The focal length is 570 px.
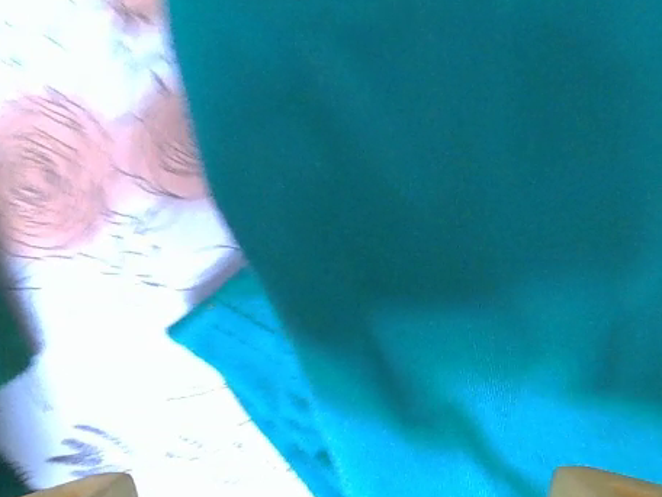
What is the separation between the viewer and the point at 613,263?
127 mm

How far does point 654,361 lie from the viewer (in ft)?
0.411

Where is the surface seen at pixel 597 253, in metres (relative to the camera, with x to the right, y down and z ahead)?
(0.060, 0.001, 0.127)

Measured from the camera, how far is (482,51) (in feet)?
0.416

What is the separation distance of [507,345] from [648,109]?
2.36 inches

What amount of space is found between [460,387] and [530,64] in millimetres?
75

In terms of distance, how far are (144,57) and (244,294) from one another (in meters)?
0.063

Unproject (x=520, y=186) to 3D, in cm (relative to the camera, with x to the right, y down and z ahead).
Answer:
(4.3, -1.4, 12.8)

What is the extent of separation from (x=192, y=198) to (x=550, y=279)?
88 mm

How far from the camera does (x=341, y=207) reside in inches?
5.34

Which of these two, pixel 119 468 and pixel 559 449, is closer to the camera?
pixel 559 449

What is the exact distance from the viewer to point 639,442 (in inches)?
5.02

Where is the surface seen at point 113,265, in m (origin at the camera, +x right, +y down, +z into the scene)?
(-0.056, 0.004, 0.147)

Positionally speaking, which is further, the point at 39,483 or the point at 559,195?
the point at 39,483

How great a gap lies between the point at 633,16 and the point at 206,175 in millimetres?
102

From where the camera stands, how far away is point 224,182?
0.458 feet

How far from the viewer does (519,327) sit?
0.426ft

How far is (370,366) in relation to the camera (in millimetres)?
136

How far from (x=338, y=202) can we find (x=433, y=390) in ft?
0.165

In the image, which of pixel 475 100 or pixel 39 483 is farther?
pixel 39 483

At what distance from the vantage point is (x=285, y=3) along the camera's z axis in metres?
0.132
